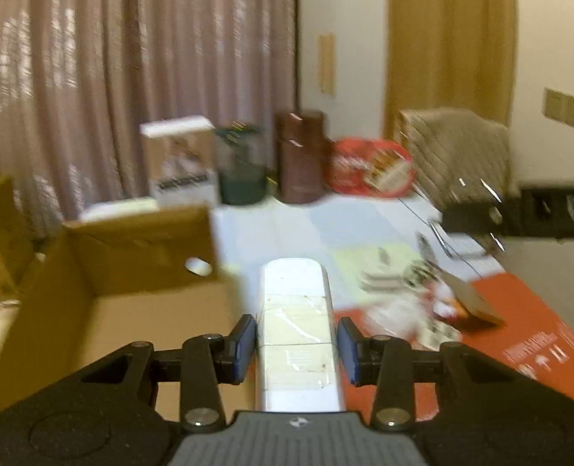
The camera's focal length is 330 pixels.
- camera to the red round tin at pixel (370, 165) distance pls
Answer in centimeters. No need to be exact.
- 71cm
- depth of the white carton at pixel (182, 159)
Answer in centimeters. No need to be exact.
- 60cm
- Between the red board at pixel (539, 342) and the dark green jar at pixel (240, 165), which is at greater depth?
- the dark green jar
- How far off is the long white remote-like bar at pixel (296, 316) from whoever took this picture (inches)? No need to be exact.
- 6in
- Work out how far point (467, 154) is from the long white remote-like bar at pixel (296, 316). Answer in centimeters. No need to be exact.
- 89cm
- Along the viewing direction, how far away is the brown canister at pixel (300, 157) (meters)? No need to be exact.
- 0.66m
